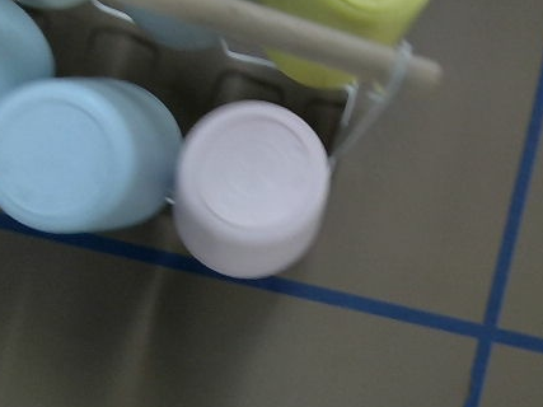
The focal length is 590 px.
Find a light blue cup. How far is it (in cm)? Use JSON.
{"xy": [79, 153], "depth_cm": 21.6}
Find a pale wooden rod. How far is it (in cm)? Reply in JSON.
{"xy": [240, 19], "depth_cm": 20.9}
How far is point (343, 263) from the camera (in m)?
0.384
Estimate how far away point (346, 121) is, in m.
0.386
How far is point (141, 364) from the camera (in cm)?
37.0
